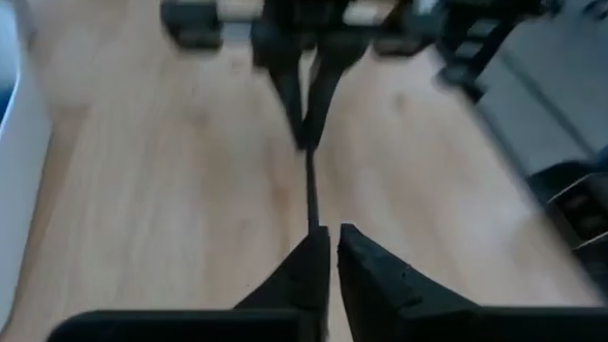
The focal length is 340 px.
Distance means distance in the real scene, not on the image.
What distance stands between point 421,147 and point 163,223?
229 millimetres

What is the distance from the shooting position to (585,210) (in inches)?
9.84

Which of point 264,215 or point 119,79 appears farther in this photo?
point 119,79

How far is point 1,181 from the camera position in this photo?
16.0cm

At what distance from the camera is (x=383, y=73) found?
380 mm

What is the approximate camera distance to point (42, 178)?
21.6 centimetres

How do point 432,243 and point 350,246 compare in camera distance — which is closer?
point 350,246

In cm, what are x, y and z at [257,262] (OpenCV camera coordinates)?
(-2.9, 5.8, 20.9)

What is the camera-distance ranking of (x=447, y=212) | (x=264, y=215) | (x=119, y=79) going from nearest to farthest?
(x=264, y=215)
(x=447, y=212)
(x=119, y=79)

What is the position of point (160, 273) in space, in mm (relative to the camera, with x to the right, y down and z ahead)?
(-84, 60, 193)

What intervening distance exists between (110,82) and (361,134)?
0.225m

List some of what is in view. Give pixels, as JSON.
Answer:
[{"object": "brush", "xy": [309, 191]}]

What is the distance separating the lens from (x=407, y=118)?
33.4 cm

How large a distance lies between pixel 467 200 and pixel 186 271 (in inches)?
8.84

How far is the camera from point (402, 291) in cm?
6.3

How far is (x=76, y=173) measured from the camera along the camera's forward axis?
225mm

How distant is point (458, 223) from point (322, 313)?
0.234m

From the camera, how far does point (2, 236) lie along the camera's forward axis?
0.524 ft
